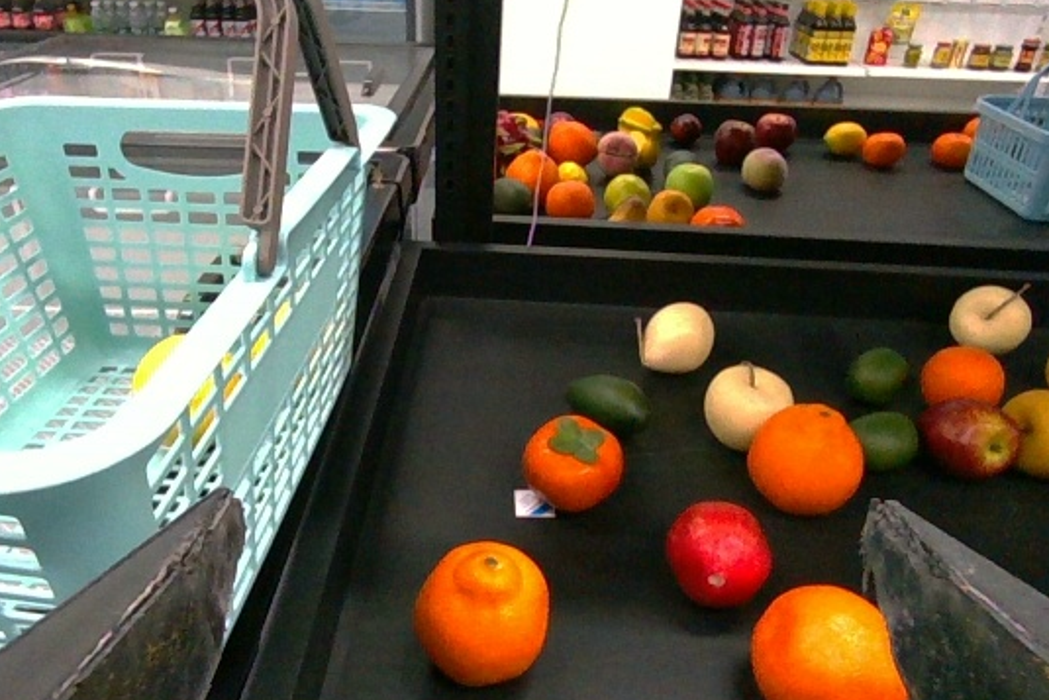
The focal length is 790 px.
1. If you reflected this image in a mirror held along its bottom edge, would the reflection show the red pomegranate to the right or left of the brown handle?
Right
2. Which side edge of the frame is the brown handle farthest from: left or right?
Right
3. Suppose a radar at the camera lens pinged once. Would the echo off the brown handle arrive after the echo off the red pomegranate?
No
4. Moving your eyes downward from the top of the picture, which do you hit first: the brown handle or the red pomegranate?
The brown handle
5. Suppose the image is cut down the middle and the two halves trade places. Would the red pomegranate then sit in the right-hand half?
No
